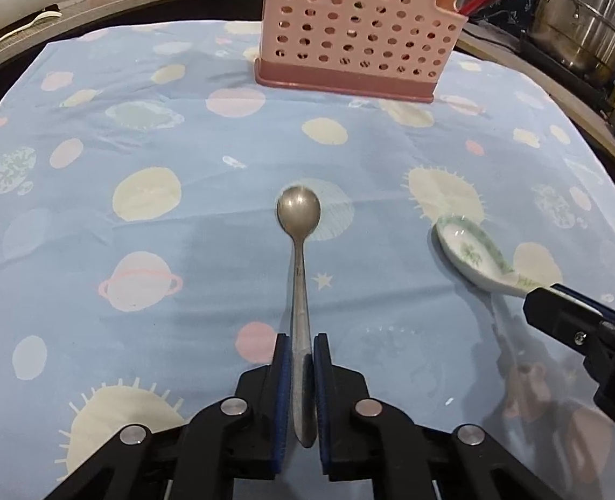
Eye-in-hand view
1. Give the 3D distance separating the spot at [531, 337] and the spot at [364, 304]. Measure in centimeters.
10.8
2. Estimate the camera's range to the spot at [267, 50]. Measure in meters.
0.250
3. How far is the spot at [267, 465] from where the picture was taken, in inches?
2.5
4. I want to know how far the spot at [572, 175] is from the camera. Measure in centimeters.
26.5
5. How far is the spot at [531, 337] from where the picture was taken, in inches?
6.3
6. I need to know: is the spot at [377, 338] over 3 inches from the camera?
yes
